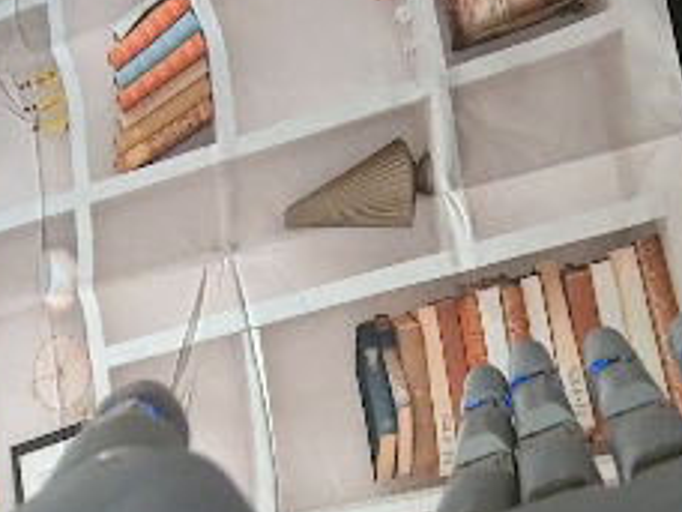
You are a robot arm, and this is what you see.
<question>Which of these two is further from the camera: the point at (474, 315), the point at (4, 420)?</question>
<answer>the point at (4, 420)</answer>
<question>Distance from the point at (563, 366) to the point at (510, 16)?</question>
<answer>roughly 27.3cm</answer>
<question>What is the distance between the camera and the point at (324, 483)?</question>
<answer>roughly 54.3cm</answer>
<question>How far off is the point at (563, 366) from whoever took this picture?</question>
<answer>roughly 48.5cm</answer>
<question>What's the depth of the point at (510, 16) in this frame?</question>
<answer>roughly 56.2cm</answer>
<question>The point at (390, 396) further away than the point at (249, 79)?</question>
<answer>no</answer>
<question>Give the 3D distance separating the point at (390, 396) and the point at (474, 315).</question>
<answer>roughly 9.1cm</answer>
